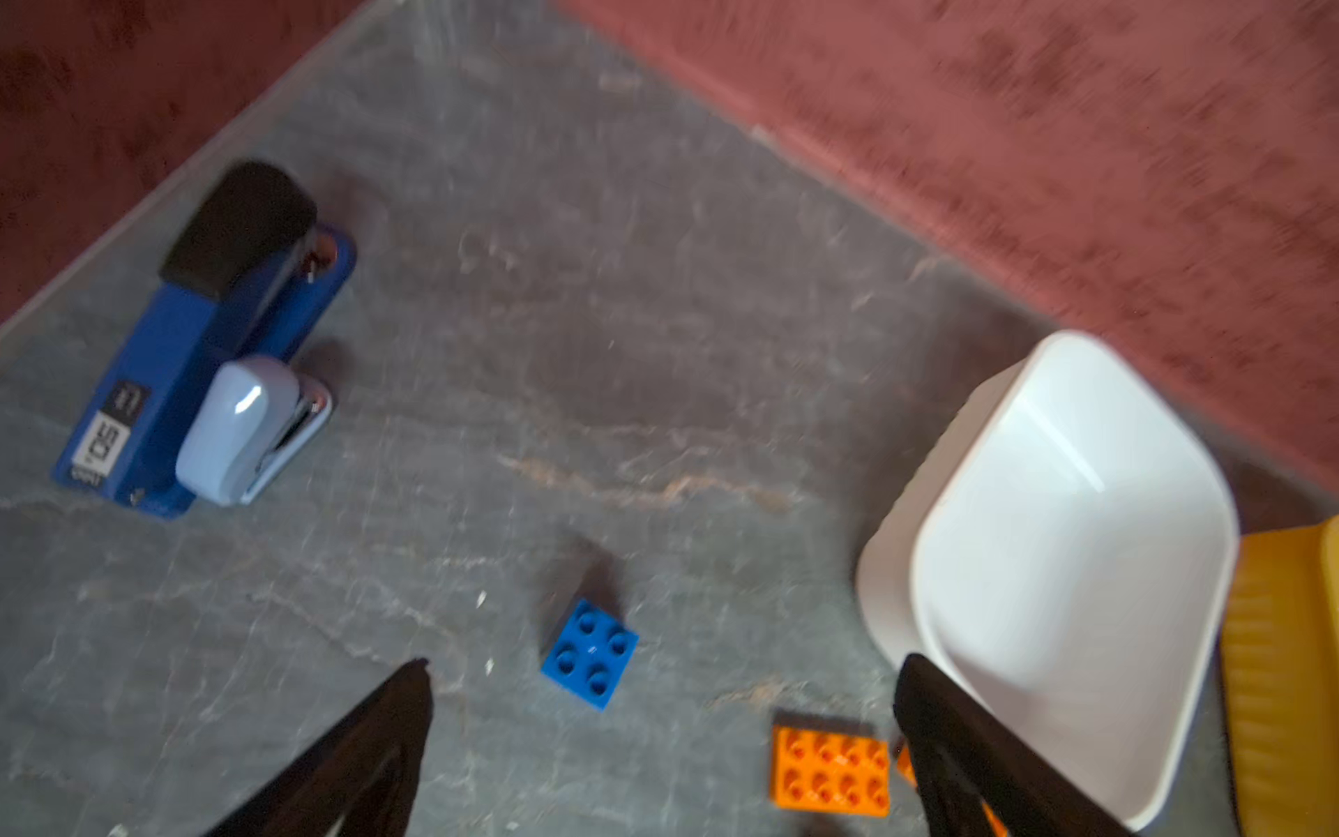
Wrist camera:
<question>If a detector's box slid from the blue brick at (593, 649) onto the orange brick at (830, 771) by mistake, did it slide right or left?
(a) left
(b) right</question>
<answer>(b)</answer>
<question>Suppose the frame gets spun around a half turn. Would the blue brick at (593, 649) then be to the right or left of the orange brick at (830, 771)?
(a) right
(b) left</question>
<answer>(a)</answer>
